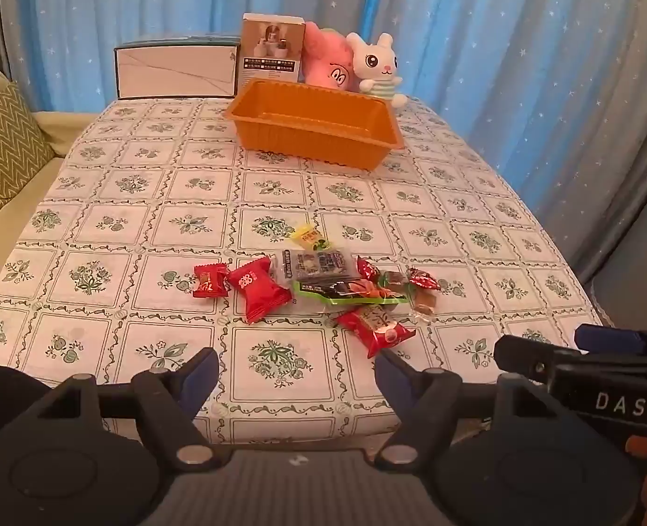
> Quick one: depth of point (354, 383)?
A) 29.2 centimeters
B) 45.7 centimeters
A
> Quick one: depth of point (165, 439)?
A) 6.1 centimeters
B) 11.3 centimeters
A
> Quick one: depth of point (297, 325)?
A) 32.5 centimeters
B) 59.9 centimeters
A
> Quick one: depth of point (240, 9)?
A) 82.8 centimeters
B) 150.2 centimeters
A
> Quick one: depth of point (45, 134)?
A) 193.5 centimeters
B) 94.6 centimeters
B
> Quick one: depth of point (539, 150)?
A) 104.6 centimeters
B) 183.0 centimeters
A
